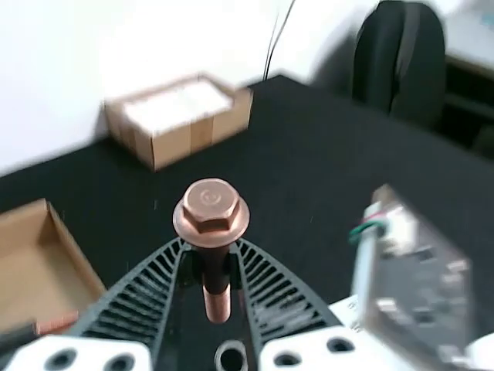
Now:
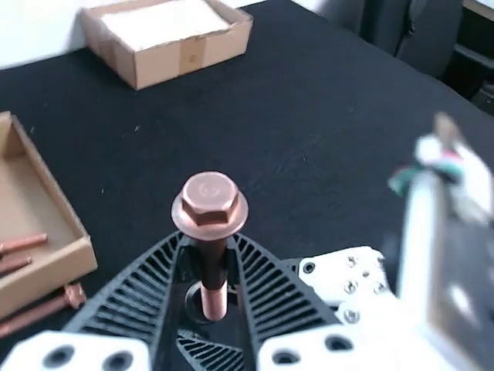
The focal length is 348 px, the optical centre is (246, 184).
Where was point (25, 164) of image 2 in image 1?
[59, 249]
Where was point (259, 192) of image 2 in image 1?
hidden
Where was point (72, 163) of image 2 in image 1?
[99, 243]
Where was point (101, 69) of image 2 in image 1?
[122, 155]
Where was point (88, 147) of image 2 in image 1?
[113, 226]
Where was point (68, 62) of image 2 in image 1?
[93, 153]
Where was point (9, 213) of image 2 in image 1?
[44, 295]
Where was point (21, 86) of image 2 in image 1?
[53, 178]
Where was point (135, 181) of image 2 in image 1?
hidden
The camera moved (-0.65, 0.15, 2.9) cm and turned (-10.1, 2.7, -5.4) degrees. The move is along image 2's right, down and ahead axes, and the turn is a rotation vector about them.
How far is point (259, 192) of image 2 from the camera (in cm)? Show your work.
Match in image 1: hidden, so can't triangulate
Depth ≈ 37.3 cm
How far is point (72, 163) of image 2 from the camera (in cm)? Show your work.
Match in image 1: (99, 243)
Lens distortion: small
With the camera's turn undone = (99, 243) rotated by (10.1, -2.7, 5.4) degrees = (79, 167)
Shift in x = 79 − 72 = 7 px, too small to triangulate
Depth ≈ 36.4 cm
